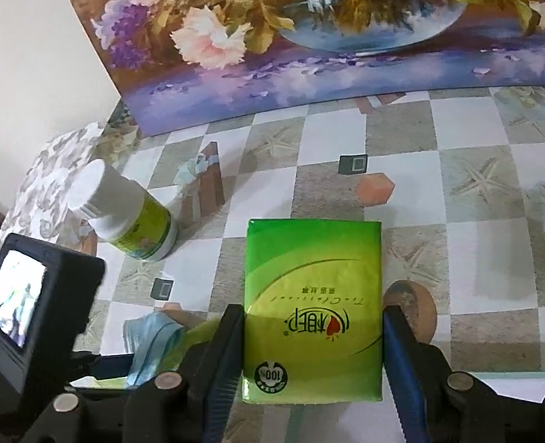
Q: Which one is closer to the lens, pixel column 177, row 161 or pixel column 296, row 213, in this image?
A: pixel column 296, row 213
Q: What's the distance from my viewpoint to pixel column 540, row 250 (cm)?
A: roughly 19.4cm
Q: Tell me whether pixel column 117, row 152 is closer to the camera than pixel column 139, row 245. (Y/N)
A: N
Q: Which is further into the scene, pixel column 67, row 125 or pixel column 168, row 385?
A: pixel column 67, row 125
